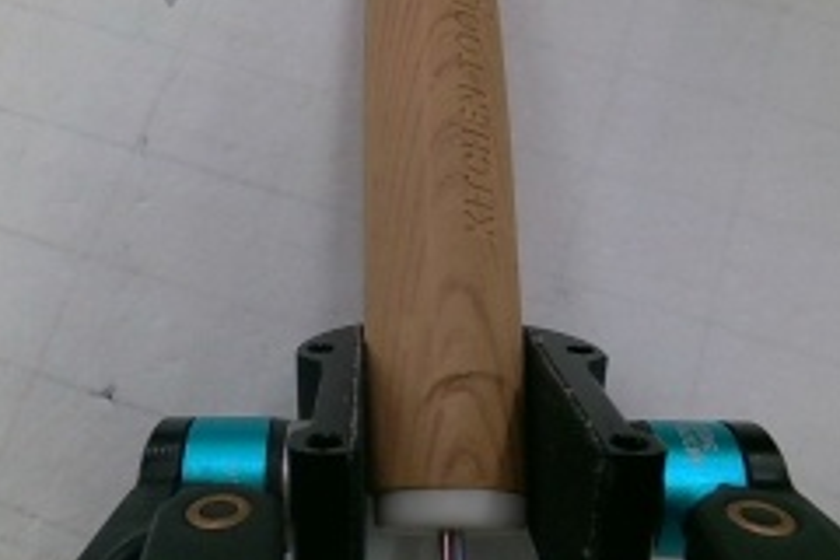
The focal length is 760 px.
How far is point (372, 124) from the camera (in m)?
0.098
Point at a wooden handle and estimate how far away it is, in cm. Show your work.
Location: (439, 190)
Endpoints: (365, 215), (512, 215)
Apparent size = 512 - 365 = 147 px
Actual size ~ 1.8 cm
Distance from the camera = focal length * actual size / apparent size = 760 * 1.8 / 147 = 9.3 cm
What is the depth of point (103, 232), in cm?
11.9
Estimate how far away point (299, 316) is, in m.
0.115
